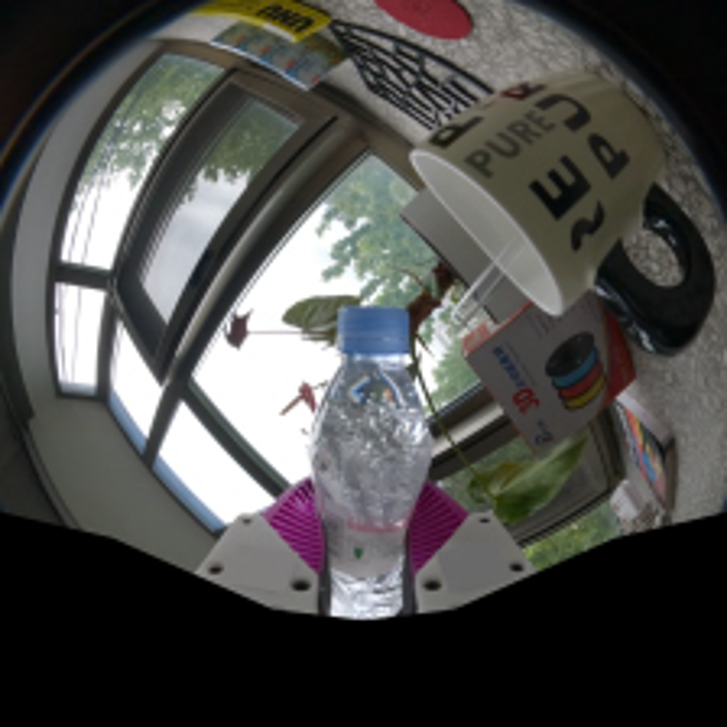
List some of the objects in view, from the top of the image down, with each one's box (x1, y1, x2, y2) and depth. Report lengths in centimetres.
- green leafy plant: [282, 263, 587, 523]; 35.7 cm
- 3D pen box: [461, 292, 636, 454]; 30.3 cm

